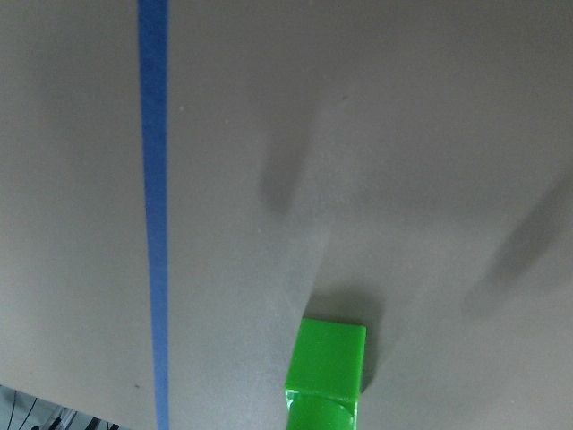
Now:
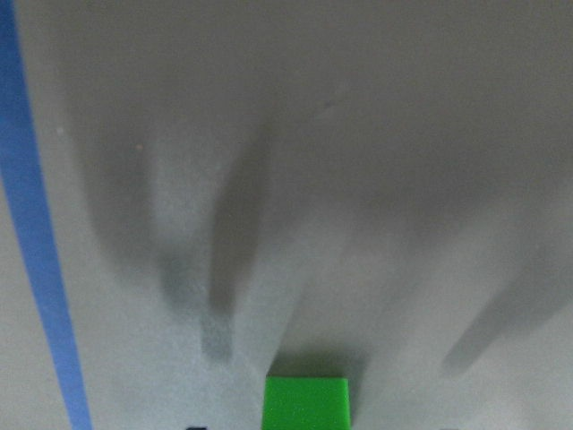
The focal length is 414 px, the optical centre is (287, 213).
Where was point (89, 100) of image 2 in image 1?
[200, 90]
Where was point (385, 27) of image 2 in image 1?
[379, 48]
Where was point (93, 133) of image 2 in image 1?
[200, 111]
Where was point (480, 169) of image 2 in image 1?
[453, 147]
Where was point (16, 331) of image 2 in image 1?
[129, 257]
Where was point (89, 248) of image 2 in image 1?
[187, 193]
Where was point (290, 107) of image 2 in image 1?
[321, 98]
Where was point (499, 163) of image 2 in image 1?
[466, 143]
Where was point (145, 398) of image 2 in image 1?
[210, 329]
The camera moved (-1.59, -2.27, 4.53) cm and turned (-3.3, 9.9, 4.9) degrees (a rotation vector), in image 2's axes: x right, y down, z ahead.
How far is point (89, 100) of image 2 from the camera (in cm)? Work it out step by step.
In image 1: (200, 90)
Lens distortion: small
Without the rotation = (200, 90) rotated by (3.3, -9.9, -4.9) degrees = (107, 67)
Disparity in y = 67 - 100 = -33 px
Pixels from centre = 67 - 213 = -146 px
Depth = (focal length * move down - pixels from centre * move ahead) / disparity = (414 * (-2.27) - (-146) * 4.53) / (-33) = (-939.78 - (-661.38)) / (-33) = -278.4 / (-33) = 8.4 cm
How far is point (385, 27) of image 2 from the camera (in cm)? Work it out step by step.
In image 1: (379, 48)
Lens distortion: small
Without the rotation = (379, 48) rotated by (3.3, -9.9, -4.9) degrees = (292, 19)
Disparity in x = 292 - 385 = -93 px
Pixels from centre = 292 - 287 = 5 px
Depth = (focal length * move right - pixels from centre * move ahead) / disparity = (414 * (-1.59) - 5 * 4.53) / (-93) = (-658.26 - 22.65) / (-93) = -680.91 / (-93) = 7.3 cm
